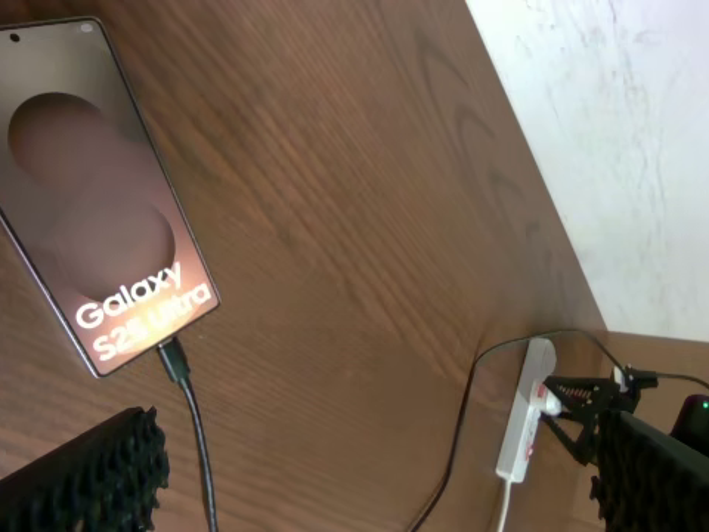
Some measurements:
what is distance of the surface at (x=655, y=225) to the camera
70.6 centimeters.
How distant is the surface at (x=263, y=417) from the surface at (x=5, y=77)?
24.2 centimeters.
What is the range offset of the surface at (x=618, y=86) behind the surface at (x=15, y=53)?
30.9 centimeters.
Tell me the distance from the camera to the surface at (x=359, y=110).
39.3 centimeters.
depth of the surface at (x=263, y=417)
34.2 centimeters.
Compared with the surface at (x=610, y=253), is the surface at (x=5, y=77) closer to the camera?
Yes.
